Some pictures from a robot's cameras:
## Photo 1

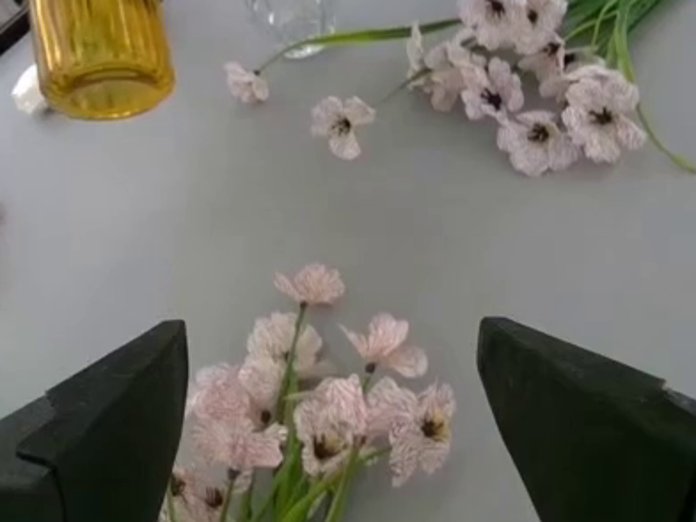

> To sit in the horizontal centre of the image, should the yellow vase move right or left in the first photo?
Right.
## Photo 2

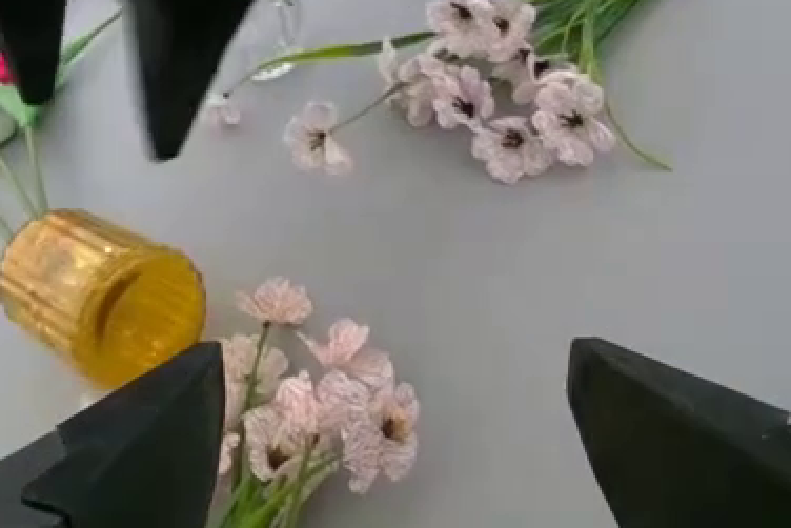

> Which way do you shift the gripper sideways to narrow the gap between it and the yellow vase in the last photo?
Left.
